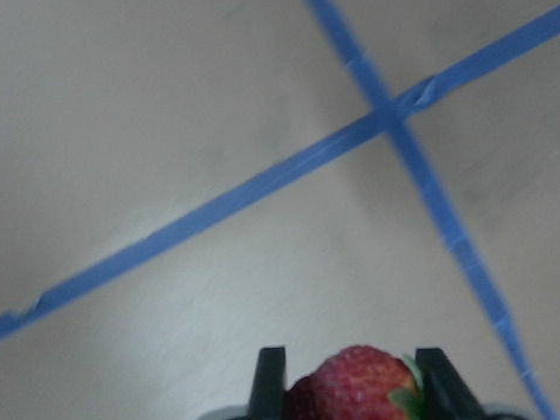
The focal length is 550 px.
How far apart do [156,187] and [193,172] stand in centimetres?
1.7

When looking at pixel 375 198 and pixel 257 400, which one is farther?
pixel 375 198

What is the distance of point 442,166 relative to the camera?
22.3 centimetres

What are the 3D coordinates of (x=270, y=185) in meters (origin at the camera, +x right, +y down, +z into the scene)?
(-0.004, -0.010, 0.231)

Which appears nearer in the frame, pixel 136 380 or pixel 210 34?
pixel 210 34

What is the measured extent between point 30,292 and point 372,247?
5.92 inches

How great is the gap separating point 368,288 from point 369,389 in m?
0.11

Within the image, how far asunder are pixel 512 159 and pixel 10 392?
0.795 feet

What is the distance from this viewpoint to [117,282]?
0.24 m

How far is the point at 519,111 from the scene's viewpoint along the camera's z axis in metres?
0.22

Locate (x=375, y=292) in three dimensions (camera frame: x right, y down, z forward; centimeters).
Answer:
(4.1, 3.5, 23.5)

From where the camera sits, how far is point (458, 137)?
0.723ft

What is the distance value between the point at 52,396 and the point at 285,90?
172 millimetres

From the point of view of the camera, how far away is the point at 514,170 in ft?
0.72

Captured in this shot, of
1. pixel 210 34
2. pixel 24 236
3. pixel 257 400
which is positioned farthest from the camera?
pixel 24 236

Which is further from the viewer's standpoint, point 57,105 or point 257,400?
point 57,105

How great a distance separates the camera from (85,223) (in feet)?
0.79

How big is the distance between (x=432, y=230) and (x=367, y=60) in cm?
7.5

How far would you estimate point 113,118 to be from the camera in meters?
0.23

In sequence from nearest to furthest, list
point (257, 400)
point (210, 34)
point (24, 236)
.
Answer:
1. point (257, 400)
2. point (210, 34)
3. point (24, 236)

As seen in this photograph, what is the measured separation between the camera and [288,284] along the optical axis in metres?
0.24

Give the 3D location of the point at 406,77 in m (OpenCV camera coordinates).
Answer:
(0.051, -0.054, 0.218)

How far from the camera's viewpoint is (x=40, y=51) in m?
0.23
